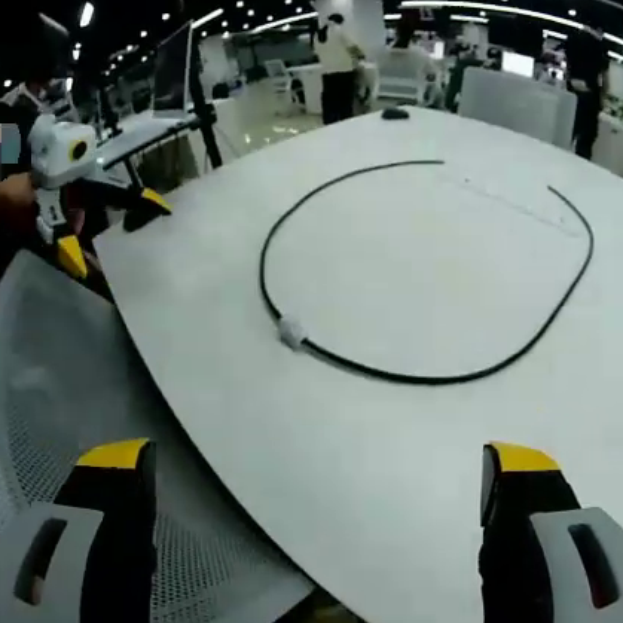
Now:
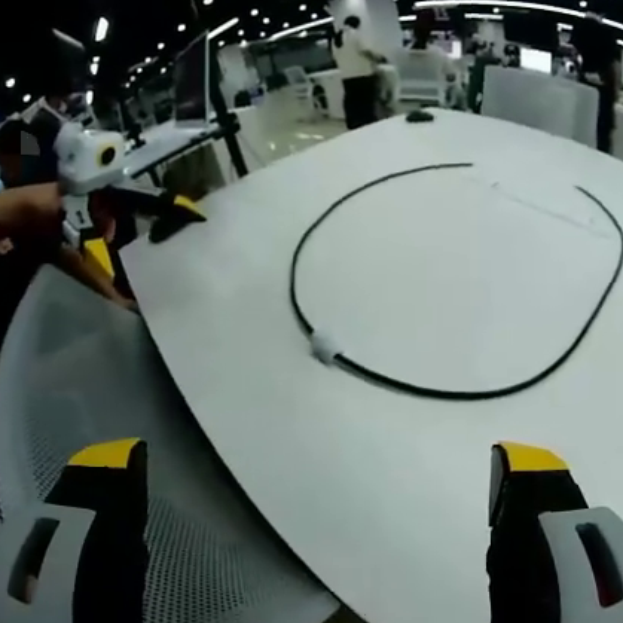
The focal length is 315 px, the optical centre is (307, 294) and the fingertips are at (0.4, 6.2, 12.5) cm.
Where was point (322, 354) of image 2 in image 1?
[290, 339]
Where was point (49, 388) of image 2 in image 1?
[27, 377]
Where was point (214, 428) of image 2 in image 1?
[187, 413]
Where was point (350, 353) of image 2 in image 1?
[316, 338]
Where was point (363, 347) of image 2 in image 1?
[331, 332]
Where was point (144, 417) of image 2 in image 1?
[121, 405]
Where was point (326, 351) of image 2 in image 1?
[293, 337]
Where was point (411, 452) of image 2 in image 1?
[378, 436]
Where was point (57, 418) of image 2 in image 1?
[35, 407]
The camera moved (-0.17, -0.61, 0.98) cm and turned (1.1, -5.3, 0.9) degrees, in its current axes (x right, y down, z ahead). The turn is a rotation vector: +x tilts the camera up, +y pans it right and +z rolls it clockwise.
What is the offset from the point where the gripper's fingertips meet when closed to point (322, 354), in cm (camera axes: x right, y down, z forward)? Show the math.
Match in image 1: (290, 339)
Lens distortion: small
With the camera's turn undone = (290, 339) rotated by (-1.1, 5.3, -0.9) degrees = (320, 345)
Disparity in y = 345 - 354 = -9 px, too small to triangulate
Depth ≈ 29.9 cm
Right of the camera = (x - centre x) * depth / focal length = (322 - 307) * 29.9 / 315 = 1.4 cm
Down from the camera = (y - centre y) * depth / focal length = (354 - 294) * 29.9 / 315 = 5.7 cm
From the fingertips = (right, down, depth) - fingertips = (1.4, 5.7, 29.9) - (0.4, 6.2, 12.5) = (1.0, -0.5, 17.4) cm
Between the fingers? no
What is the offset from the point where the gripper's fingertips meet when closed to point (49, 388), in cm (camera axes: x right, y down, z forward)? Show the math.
Match in image 1: (27, 377)
Lens distortion: too large to triangulate
Depth ≈ 20.2 cm
Right of the camera ≈ -23.0 cm
Down from the camera ≈ 8.4 cm
From the fingertips = (right, down, depth) - fingertips = (-23.0, 8.4, 20.2) - (0.4, 6.2, 12.5) = (-23.4, 2.2, 7.7) cm
Between the fingers? no
